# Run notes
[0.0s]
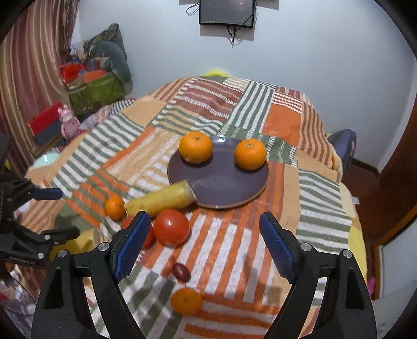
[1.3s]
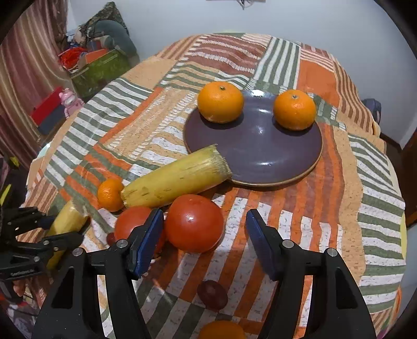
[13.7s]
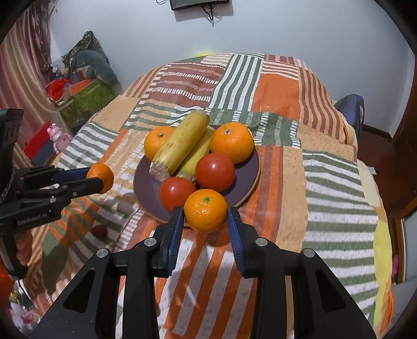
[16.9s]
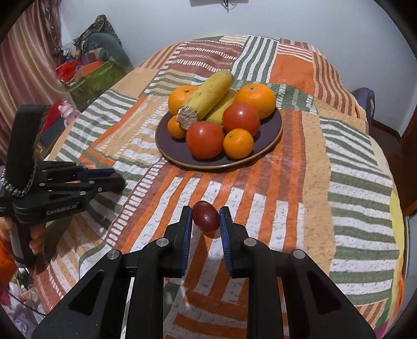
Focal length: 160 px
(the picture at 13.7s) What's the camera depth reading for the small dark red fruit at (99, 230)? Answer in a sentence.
The image puts the small dark red fruit at (99, 230) at a depth of 7.4 in.
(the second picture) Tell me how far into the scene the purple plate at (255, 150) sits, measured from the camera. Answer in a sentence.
From where the picture was taken, the purple plate at (255, 150) is about 7.6 in away.
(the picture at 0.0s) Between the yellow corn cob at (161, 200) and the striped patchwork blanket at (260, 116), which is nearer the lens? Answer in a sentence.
Between the striped patchwork blanket at (260, 116) and the yellow corn cob at (161, 200), the one more in the foreground is the yellow corn cob.
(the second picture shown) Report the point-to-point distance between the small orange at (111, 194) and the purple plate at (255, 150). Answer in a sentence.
The small orange at (111, 194) and the purple plate at (255, 150) sit about 7.0 in from each other.
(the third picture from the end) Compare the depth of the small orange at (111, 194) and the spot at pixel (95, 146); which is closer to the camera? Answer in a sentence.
Checking the small orange at (111, 194) against the spot at pixel (95, 146), the one with less depth is the small orange at (111, 194).
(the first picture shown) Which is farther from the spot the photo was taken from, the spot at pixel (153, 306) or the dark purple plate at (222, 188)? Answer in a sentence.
Seen from the camera, of the spot at pixel (153, 306) and the dark purple plate at (222, 188) the further one is the dark purple plate at (222, 188).
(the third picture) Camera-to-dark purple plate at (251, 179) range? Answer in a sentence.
The z-distance from the camera to the dark purple plate at (251, 179) is 7.8 in.
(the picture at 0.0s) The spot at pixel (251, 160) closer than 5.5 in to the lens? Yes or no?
no
